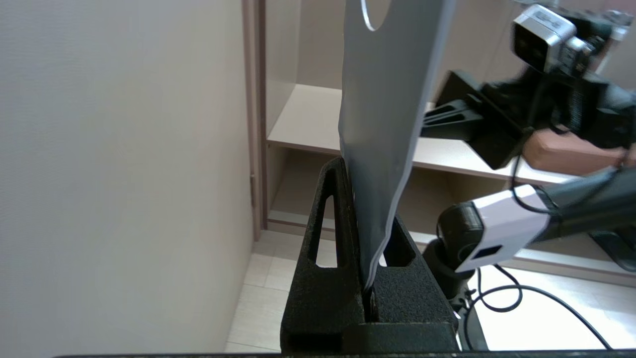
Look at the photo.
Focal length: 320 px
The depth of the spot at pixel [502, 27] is 1.241m.
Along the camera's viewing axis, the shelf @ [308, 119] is 1.222m out.
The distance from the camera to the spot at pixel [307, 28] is 1.310m.
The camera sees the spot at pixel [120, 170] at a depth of 0.367m.
